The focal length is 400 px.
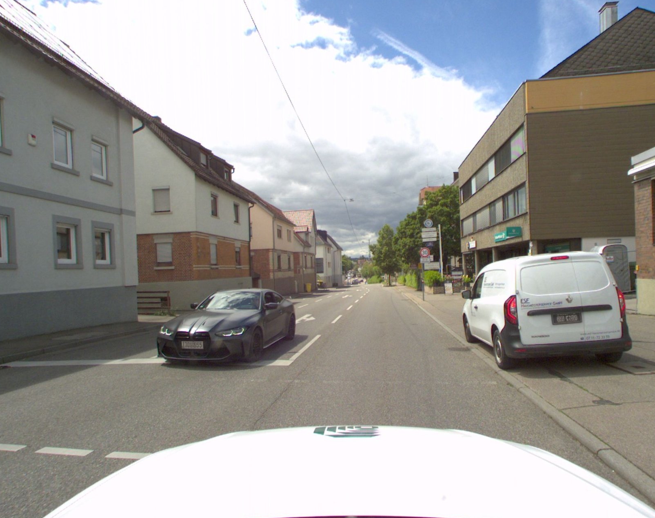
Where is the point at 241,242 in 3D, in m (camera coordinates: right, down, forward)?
(-6.19, -1.13, 29.07)

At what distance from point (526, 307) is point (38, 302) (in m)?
13.0

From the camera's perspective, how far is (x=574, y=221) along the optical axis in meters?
19.4

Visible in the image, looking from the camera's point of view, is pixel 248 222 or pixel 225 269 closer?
pixel 225 269

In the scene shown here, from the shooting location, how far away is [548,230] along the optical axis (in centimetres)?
1957

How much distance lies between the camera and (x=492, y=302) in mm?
6559

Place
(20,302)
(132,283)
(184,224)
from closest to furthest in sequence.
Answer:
(20,302) → (132,283) → (184,224)

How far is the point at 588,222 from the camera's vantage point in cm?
1933

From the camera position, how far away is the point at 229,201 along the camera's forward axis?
1070 inches

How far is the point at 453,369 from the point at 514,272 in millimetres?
1915

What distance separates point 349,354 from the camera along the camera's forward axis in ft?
27.0

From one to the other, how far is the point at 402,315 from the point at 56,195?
1293 centimetres

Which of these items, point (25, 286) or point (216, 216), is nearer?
point (25, 286)

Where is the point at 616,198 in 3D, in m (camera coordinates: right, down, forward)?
(14.26, -2.91, 19.19)

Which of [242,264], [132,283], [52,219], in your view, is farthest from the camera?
[242,264]

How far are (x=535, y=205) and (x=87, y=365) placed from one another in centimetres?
1982

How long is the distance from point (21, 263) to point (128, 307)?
4.84 meters

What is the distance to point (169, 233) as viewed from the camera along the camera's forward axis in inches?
876

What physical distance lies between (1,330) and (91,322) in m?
3.24

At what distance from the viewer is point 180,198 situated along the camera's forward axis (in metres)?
22.1

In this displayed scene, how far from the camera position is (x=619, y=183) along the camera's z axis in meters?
19.1

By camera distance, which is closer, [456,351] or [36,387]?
[36,387]

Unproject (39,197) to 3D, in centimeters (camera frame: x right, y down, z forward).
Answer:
(-856, -177, 1218)
